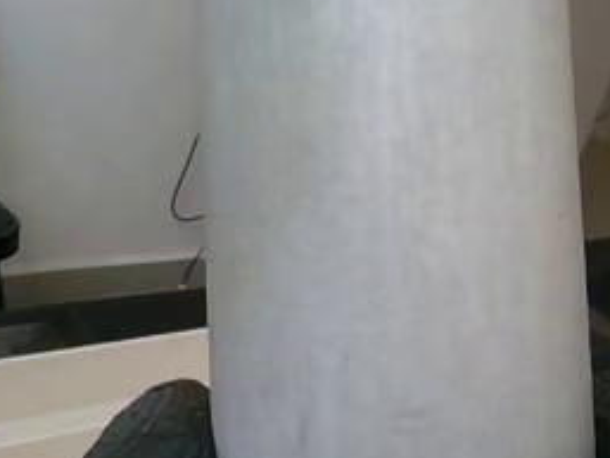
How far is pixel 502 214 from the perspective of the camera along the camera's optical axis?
7.6 centimetres

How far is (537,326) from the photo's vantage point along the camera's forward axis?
0.075m

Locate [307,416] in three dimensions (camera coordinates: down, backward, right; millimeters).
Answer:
(14, -73, 0)

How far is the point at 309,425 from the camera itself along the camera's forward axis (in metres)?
0.073

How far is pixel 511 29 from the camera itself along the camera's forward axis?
80mm

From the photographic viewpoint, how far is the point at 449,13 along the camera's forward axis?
7.7 centimetres

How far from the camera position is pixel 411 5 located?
7.7 centimetres

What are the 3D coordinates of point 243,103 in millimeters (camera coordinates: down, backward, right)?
(-10, -80, -5)

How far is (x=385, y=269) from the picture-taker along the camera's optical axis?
73 mm

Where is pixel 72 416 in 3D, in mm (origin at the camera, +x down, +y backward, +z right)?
(76, -386, -92)

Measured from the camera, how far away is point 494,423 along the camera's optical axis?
7.2 centimetres

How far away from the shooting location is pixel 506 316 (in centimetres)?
7.4
